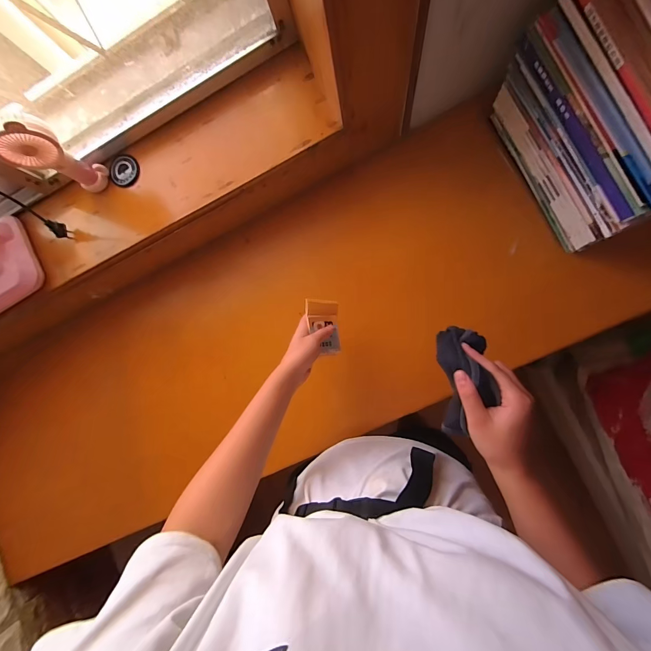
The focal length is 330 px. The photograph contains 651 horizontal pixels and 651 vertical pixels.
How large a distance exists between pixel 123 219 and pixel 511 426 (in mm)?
704

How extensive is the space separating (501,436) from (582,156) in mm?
399

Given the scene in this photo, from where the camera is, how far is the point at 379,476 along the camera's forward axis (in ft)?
1.36

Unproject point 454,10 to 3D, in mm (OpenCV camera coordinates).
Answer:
(171, -418, 436)

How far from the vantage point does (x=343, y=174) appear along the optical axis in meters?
0.68

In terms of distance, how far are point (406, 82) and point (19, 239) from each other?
0.73m

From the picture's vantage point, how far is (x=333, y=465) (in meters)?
0.50

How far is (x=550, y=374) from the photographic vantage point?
3.232ft

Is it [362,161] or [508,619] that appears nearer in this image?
[508,619]

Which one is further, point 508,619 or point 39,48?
point 39,48

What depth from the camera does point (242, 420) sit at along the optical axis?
430 mm

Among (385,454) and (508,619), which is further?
(385,454)

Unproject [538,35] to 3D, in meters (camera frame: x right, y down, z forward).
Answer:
(0.282, -0.383, 0.435)

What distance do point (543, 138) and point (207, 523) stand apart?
709 millimetres

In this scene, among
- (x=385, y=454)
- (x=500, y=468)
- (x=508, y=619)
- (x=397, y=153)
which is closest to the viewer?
(x=508, y=619)

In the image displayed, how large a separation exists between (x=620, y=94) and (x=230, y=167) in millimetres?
556

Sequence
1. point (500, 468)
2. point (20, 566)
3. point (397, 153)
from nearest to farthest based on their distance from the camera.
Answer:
point (500, 468), point (397, 153), point (20, 566)

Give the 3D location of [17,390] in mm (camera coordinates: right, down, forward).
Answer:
(-767, 161, 819)

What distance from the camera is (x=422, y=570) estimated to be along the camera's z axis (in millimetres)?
245

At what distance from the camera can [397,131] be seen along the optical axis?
2.027ft

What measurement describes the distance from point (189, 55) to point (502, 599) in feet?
3.07

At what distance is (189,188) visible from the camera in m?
0.59

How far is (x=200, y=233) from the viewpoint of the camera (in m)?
0.65
